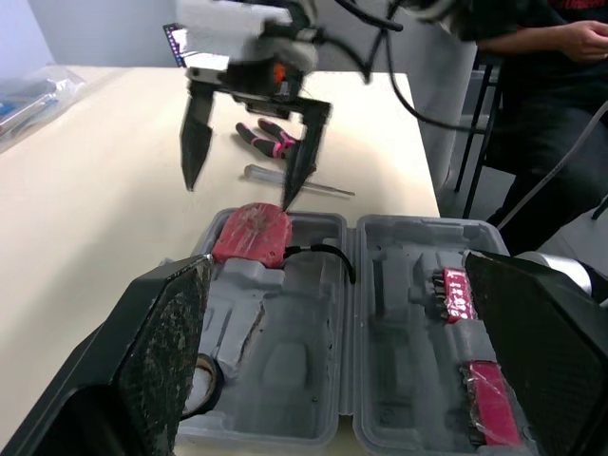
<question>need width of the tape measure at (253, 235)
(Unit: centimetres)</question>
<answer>5.9 centimetres</answer>
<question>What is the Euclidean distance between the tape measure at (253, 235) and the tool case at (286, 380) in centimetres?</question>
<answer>12.8 centimetres</answer>
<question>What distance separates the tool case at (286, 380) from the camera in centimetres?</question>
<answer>21.8 centimetres</answer>
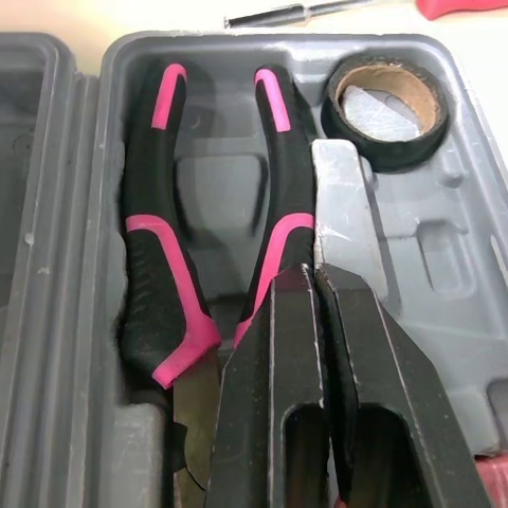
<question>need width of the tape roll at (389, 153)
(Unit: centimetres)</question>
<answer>3.9 centimetres</answer>
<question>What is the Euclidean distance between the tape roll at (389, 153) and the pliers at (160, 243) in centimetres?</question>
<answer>7.1 centimetres</answer>
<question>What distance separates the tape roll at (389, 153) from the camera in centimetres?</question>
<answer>12.3 centimetres</answer>
